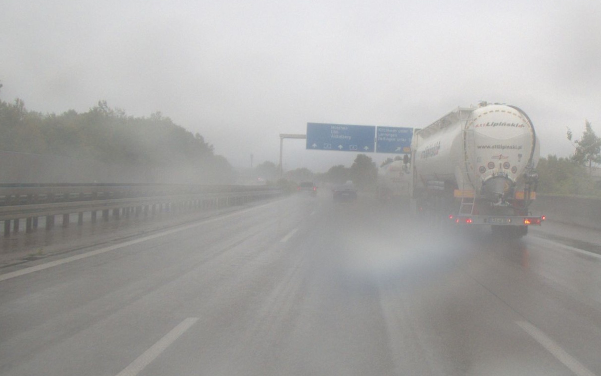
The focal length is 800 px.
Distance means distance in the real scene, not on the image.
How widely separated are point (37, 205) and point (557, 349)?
1957cm

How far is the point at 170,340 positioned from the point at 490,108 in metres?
14.7

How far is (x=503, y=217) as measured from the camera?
815 inches

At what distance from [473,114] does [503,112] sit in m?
0.79

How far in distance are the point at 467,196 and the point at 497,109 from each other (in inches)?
92.6

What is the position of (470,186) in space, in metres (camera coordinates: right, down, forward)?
(4.54, -0.04, 21.12)

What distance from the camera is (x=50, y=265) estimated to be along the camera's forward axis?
583 inches

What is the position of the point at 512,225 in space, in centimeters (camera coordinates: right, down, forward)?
(557, 96, 2065)

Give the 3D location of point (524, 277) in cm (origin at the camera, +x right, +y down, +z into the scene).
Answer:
(602, 231, 2105)

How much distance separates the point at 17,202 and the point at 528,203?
13.9m

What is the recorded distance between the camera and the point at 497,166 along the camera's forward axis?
20616 millimetres

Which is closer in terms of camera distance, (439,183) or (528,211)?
(528,211)

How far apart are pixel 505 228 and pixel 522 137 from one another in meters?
2.35

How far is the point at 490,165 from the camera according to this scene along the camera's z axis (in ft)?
68.0

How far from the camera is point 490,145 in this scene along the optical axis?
2072 centimetres

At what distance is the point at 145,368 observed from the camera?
6.80m

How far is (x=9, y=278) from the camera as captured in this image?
13.0 metres

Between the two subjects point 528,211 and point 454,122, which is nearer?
point 528,211

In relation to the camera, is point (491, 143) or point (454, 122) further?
point (454, 122)

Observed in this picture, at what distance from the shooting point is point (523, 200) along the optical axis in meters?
21.1

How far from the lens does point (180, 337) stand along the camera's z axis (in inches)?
323
